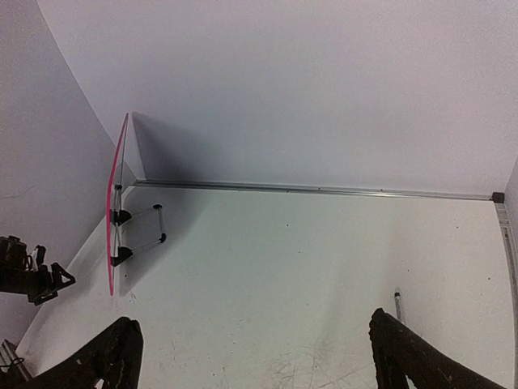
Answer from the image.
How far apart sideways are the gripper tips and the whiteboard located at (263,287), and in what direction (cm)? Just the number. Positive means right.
1.7
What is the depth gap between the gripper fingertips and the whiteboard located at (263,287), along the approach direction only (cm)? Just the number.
31.8
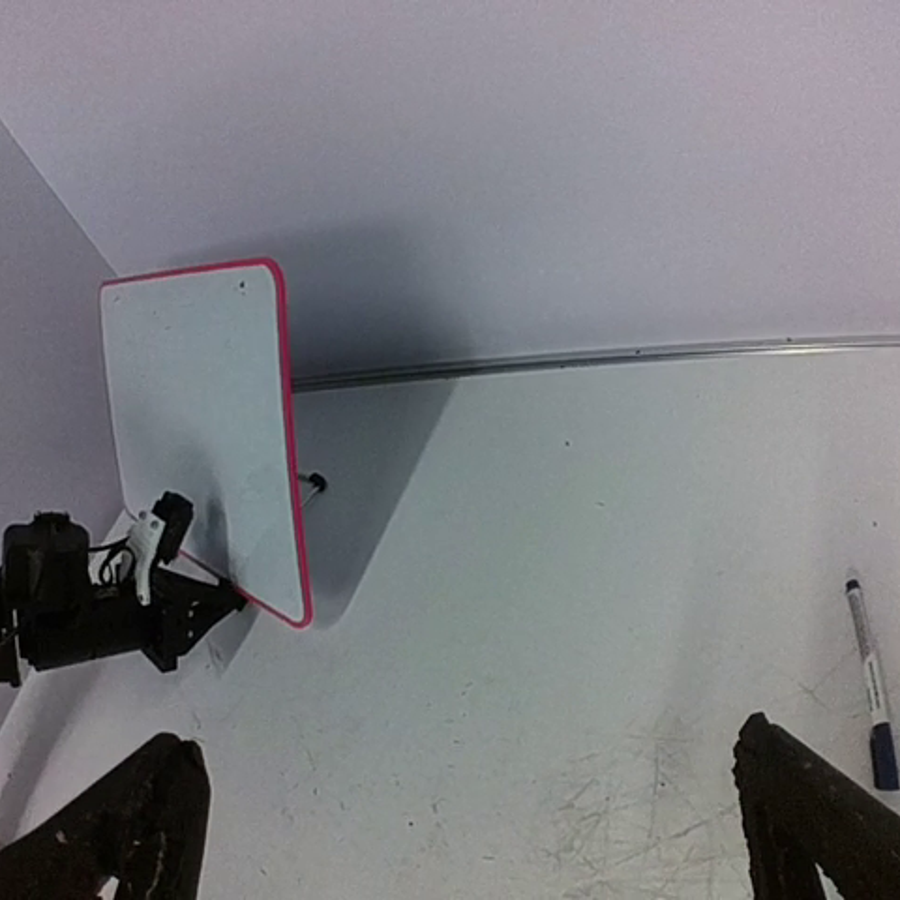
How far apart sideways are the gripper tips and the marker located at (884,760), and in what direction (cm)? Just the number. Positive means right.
24.0
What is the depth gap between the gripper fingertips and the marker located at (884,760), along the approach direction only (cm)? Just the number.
11.8
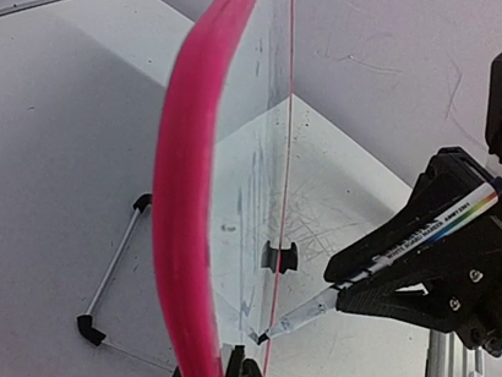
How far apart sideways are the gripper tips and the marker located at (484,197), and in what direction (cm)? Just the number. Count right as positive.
11.8
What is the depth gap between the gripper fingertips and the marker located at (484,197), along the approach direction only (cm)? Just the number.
7.7
